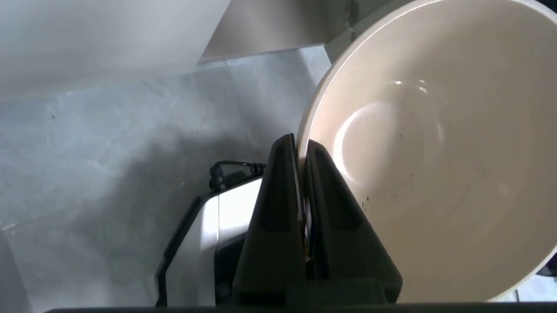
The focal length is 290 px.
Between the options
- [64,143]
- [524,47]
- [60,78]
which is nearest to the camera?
[524,47]

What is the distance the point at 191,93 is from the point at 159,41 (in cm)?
29.7

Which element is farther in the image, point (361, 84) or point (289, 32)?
point (289, 32)

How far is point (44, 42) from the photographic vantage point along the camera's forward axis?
1.096ft

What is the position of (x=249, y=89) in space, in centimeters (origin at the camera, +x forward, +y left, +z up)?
(78.3, 7.9, 19.4)

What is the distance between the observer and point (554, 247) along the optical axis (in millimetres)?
138

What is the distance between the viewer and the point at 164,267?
0.487 meters

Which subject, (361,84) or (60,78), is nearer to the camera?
(361,84)

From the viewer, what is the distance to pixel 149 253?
672mm

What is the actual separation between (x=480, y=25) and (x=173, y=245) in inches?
19.79

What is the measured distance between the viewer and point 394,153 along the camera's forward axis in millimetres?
171

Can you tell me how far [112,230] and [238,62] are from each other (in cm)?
51.7

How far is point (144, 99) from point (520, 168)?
2.279 feet

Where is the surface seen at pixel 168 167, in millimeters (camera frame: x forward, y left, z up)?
(686, 266, -19)

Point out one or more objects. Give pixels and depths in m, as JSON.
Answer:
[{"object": "bowl", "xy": [435, 148], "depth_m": 0.171}]

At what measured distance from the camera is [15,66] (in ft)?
1.218

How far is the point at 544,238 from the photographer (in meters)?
0.143

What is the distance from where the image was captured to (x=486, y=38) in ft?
0.444
